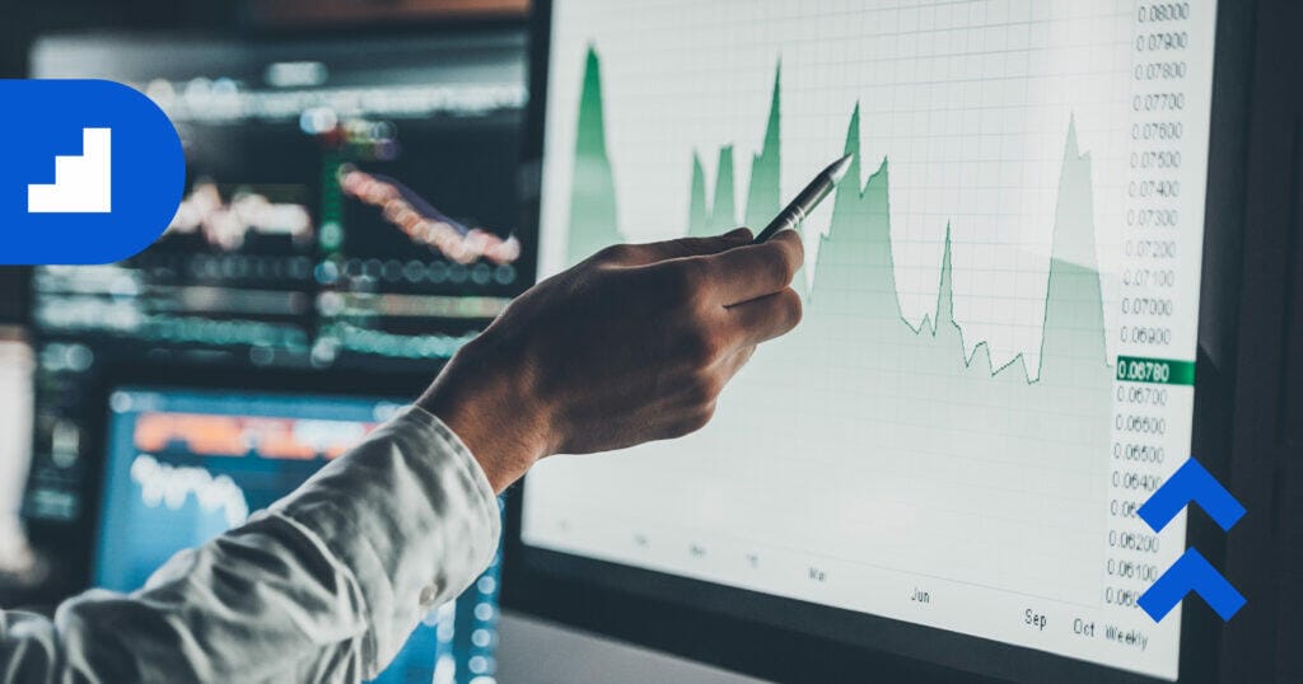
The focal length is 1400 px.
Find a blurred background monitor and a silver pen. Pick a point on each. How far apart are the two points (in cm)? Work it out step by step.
Blurred background monitor: pixel (285, 229), depth ≈ 131.8 cm
Silver pen: pixel (807, 200), depth ≈ 65.0 cm
Offset across the image ≈ 41.7 cm
Depth offset = 131.8 − 65.0 = 66.8 cm
Total distance = √(offset across the image² + depth offset²) = √(41.7² + 66.8²) = 78.7 cm
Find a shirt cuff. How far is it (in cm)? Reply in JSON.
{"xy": [402, 521], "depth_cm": 58.2}
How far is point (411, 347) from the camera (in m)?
1.26
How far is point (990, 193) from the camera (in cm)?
61.6
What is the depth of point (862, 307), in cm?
65.4
